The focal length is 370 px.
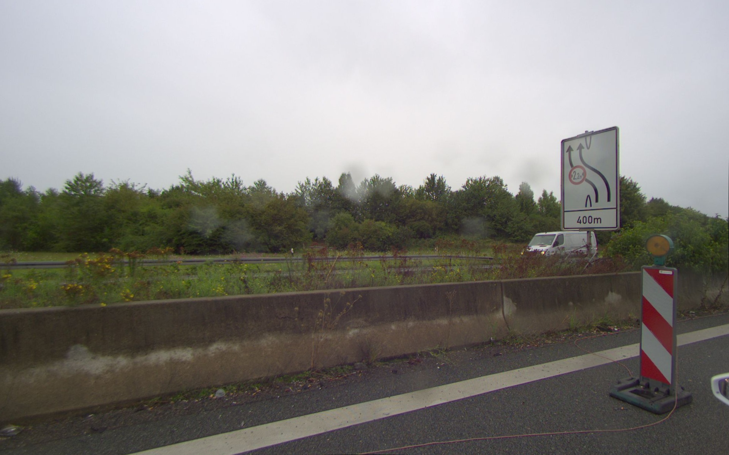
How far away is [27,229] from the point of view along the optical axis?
36025 mm

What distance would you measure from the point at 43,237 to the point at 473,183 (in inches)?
2329

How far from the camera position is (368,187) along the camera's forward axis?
62.5m

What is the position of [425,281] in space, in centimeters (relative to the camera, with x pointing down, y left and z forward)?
(64, -75, 485)

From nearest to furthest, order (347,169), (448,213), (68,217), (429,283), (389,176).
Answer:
1. (429,283)
2. (68,217)
3. (448,213)
4. (347,169)
5. (389,176)

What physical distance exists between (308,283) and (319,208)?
59945mm

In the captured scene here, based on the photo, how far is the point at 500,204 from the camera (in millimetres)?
62406

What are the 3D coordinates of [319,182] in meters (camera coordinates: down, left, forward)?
(-8.46, 8.64, 68.08)

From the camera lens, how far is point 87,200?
112 ft

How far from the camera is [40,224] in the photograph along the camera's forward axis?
36818 millimetres

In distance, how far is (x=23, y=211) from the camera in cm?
3762

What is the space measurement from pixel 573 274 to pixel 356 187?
61.7 m

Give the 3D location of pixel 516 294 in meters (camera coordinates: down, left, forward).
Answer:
(0.92, -2.21, 5.52)

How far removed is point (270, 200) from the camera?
114 ft

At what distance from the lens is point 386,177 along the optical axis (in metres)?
70.1

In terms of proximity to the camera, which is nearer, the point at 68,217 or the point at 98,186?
the point at 68,217

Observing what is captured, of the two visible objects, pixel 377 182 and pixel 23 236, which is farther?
pixel 377 182

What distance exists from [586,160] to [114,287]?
28.5 feet

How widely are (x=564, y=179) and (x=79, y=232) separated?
135 ft

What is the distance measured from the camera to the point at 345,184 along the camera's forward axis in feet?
221

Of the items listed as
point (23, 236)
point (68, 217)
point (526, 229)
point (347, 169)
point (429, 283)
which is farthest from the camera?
point (347, 169)

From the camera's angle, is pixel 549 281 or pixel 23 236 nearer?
pixel 549 281

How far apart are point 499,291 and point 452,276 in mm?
746
